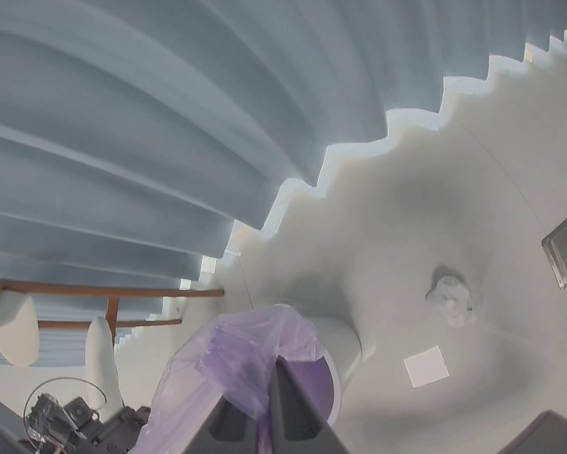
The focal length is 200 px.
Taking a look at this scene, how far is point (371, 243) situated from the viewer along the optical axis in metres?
0.48

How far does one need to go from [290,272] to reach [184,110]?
0.47 m

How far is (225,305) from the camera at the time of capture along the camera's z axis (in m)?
0.68

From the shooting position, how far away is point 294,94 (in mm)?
398

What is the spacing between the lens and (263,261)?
639 millimetres

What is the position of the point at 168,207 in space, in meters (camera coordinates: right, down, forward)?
(-0.307, -0.061, 0.504)

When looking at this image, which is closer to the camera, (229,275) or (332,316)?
(332,316)

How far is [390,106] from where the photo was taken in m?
0.43

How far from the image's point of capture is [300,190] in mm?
631

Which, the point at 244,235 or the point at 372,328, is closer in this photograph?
the point at 372,328

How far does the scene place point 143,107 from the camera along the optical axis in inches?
11.87

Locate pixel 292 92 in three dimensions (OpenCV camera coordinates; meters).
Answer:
(0.023, -0.278, 0.392)

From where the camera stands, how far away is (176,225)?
0.53 meters

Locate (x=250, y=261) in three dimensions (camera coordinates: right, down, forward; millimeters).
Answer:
(-109, 112, 669)

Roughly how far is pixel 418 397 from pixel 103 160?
2.529ft

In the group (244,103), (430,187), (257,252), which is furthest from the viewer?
(257,252)

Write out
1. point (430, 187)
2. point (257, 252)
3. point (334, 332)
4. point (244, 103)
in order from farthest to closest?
point (257, 252) > point (430, 187) > point (334, 332) > point (244, 103)

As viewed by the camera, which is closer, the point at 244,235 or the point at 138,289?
the point at 138,289

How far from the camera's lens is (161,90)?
0.977ft

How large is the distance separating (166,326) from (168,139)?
941 millimetres

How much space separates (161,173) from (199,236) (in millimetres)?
276

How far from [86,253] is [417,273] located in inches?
33.47

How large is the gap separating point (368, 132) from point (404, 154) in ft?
0.34
